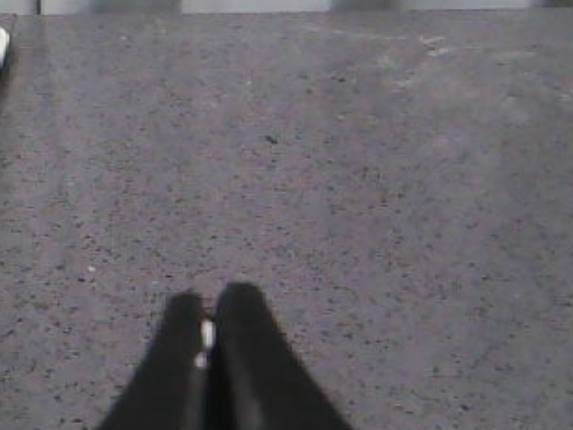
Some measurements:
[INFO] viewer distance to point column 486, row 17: 730 mm.
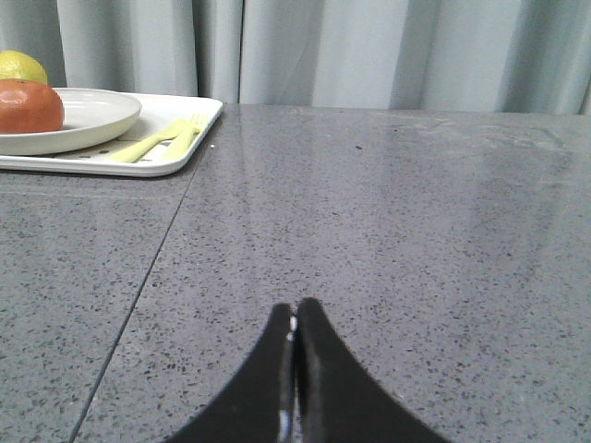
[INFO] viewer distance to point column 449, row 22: 665 mm.
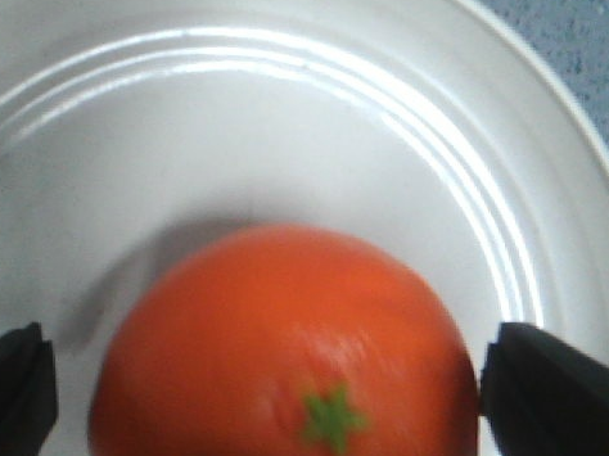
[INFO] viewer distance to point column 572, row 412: 83 mm.
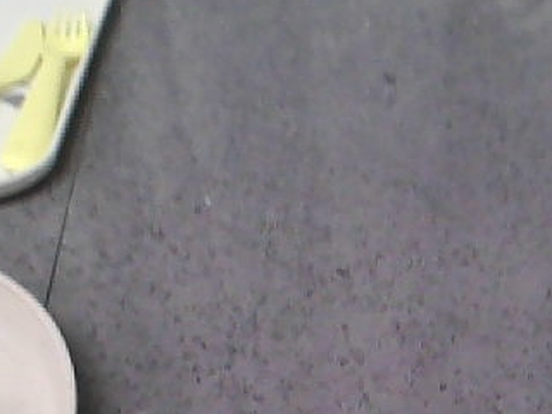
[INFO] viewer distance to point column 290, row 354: 335 mm.
